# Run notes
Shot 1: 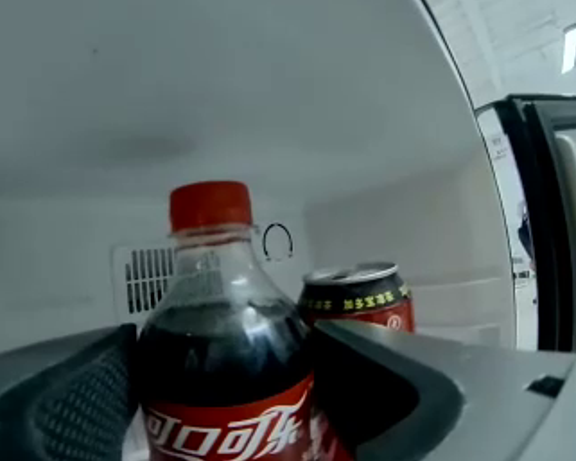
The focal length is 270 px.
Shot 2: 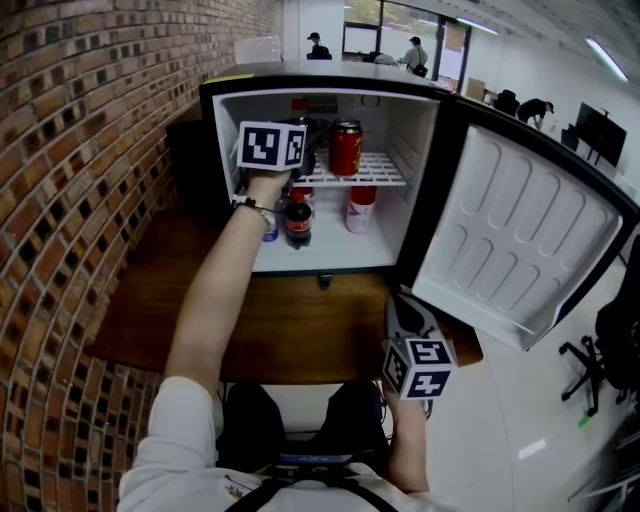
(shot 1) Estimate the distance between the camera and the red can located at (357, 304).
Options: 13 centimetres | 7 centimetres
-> 13 centimetres
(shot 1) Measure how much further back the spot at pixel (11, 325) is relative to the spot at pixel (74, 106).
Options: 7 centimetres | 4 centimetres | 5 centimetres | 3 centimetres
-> 5 centimetres
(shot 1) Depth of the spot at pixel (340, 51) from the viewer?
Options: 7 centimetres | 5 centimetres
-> 7 centimetres
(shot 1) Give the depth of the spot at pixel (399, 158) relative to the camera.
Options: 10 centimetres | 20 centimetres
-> 20 centimetres
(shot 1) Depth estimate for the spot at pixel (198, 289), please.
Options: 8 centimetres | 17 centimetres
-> 8 centimetres
